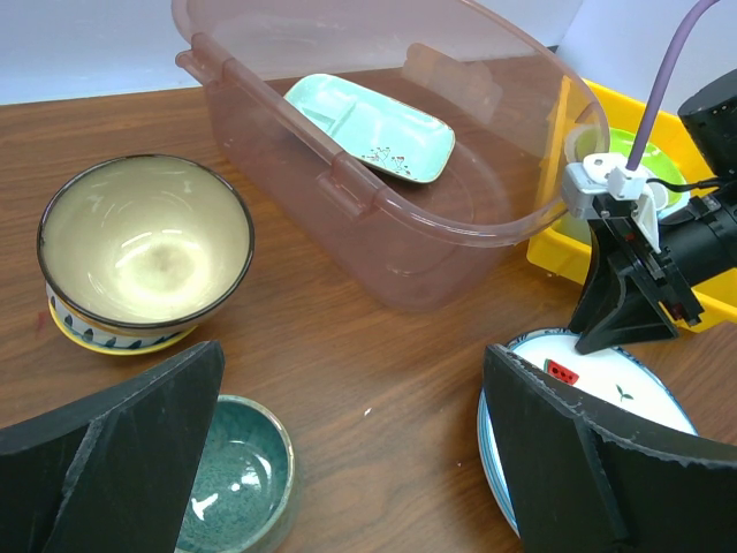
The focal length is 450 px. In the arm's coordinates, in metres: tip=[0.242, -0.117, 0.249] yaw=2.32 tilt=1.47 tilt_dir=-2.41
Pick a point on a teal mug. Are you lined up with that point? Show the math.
Teal mug: at (236, 478)
Spot straight below the gripper: (305, 494)
Gap right in the picture ≈ -0.051 m
Gap up in the picture ≈ 0.007 m
Picture right, in the arm's axes = (cos(yaw), sin(yaw)) = (cos(2.32), sin(2.32)) = (-0.681, 0.732)
Picture up, in the arm's axes = (-sin(yaw), cos(yaw)) = (-0.732, -0.681)
Move = gap right × picture right + gap up × picture up = -0.051 × (-0.681, 0.732) + 0.007 × (-0.732, -0.681) = (0.030, -0.042) m
Goal = tip + move = (0.242, -0.117) + (0.030, -0.042) = (0.272, -0.159) m
Length of the move = √(0.030² + (-0.042)²) = 0.052 m
Lined up (within 0.02 m)? 0.052 ≥ 0.02, so no
